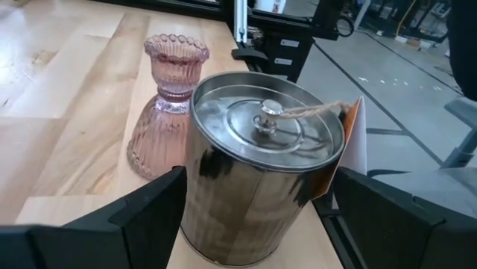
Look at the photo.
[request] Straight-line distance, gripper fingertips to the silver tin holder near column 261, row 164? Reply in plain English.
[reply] From the fingertips, the distance to the silver tin holder near column 261, row 164 comes to 16mm.
